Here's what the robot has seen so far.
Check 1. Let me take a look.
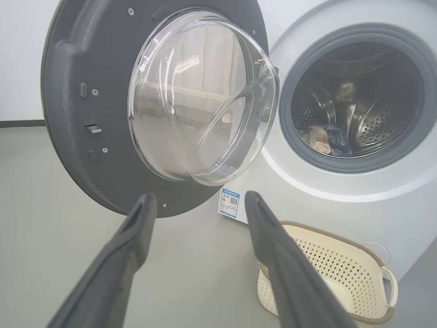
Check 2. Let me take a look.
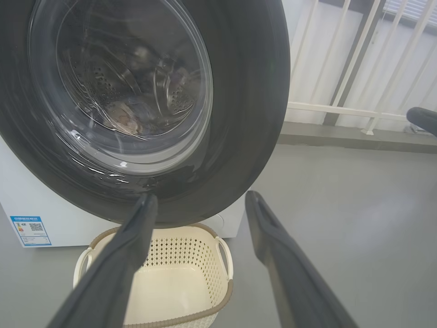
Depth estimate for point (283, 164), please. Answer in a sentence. From where the picture was taken, point (283, 164) is about 44.3 inches away.
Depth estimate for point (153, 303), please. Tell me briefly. Point (153, 303) has a depth from the camera of 19.4 inches.
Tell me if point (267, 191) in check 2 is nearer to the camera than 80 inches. Yep.
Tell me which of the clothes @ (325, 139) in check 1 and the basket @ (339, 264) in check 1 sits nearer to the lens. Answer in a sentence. For the clothes @ (325, 139) in check 1 versus the basket @ (339, 264) in check 1, closer to the camera is the basket.
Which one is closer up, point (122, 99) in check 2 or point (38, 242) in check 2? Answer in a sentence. When point (122, 99) in check 2 and point (38, 242) in check 2 are compared by distance to the camera, the closer is point (122, 99) in check 2.
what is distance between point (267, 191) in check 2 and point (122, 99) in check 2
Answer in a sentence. From point (267, 191) in check 2 to point (122, 99) in check 2 it is 26.1 inches.
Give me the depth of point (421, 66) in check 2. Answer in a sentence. The range from the camera to point (421, 66) in check 2 is 52.5 inches.
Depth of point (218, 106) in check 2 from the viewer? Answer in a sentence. The distance between the lens and point (218, 106) in check 2 is 11.3 inches.
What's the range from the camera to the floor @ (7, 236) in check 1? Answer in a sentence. The distance between the lens and the floor @ (7, 236) in check 1 is 26.2 inches.
